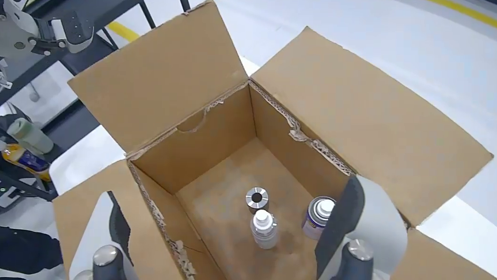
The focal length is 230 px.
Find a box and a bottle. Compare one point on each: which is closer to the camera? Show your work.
Box: at (207, 146), depth ≈ 42.4 cm
Bottle: at (264, 228), depth ≈ 29.8 cm
Depths: 29.8 < 42.4
Closer: bottle
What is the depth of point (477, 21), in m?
1.391
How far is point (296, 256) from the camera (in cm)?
38.2
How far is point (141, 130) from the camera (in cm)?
33.7
